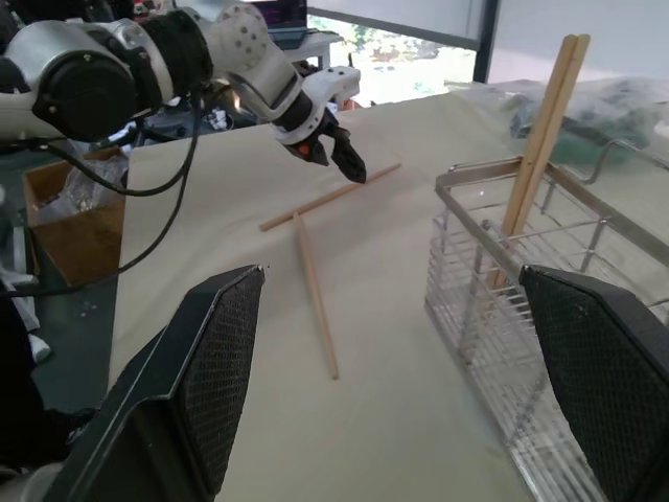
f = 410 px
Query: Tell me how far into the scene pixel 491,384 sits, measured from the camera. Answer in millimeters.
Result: It's 300 mm away.
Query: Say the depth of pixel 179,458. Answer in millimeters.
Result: Estimated at 61 mm.
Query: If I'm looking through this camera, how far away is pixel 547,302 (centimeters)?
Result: It's roughly 8.9 cm from the lens.
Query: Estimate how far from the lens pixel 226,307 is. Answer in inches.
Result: Its depth is about 3.0 in.
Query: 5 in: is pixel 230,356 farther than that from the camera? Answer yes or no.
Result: No.
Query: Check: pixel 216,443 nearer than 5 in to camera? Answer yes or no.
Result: Yes.
